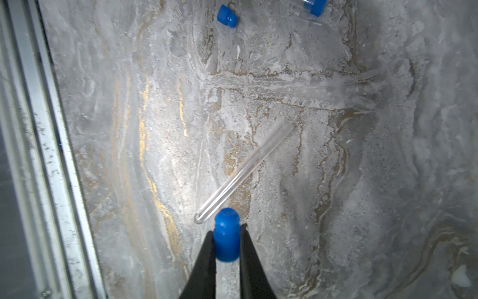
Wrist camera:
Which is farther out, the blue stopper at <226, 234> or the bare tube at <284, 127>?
The bare tube is further.
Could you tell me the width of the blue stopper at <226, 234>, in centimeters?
1.4 cm, roughly.
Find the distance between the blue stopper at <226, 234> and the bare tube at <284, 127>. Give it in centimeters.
I'd say 14.0 cm.
